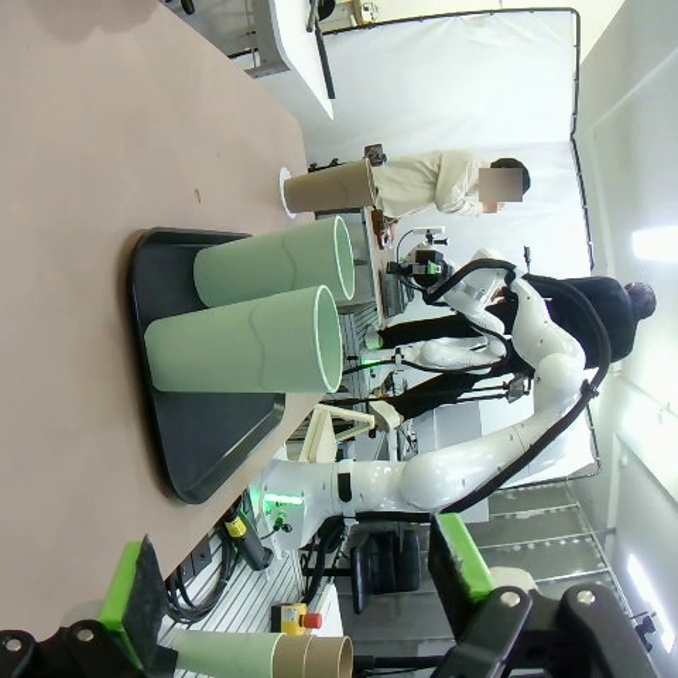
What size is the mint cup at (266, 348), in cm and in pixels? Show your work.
Physical size ~ 16.3 cm
Opposite edges: (150, 368), (341, 336)
Size in the image = sqrt((341 - 150)**2 + (368 - 336)**2) = 194 px
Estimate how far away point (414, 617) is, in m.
2.968
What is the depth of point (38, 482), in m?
0.285
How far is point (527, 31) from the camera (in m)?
2.831
